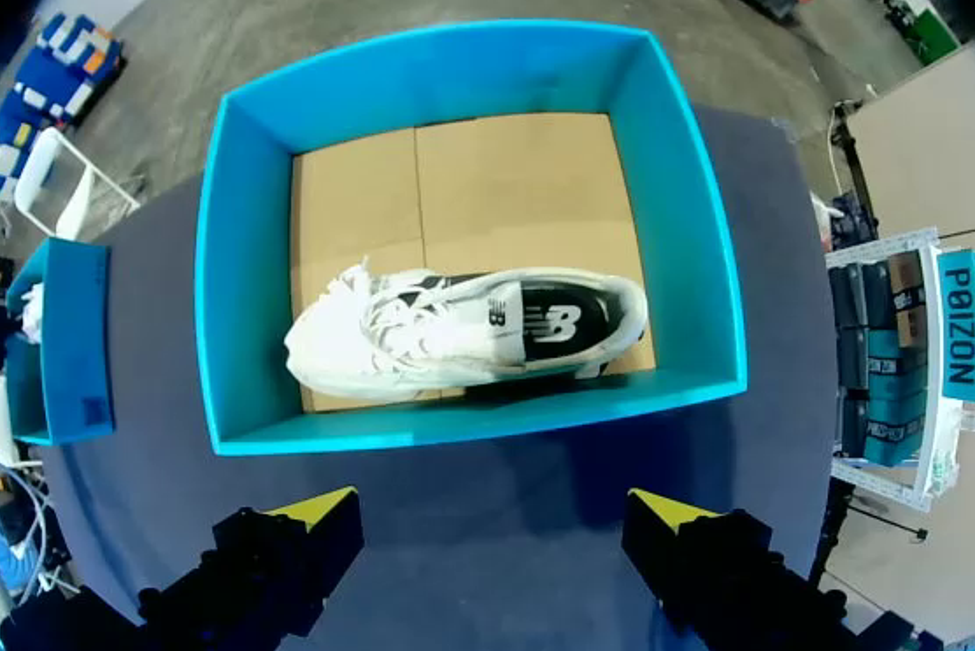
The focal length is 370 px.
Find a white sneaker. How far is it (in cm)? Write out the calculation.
Location: (470, 332)
Endpoints: (463, 388), (467, 274)
Apparent span = √((467 − 463)² + (388 − 274)²) = 114 px
True span ≈ 7.6 cm
Distance from the camera = focal length × true span / apparent span = 370 × 7.6 / 114 = 24.7 cm
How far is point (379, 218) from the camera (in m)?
0.332
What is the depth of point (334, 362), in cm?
26.2
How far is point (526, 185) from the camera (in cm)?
33.4
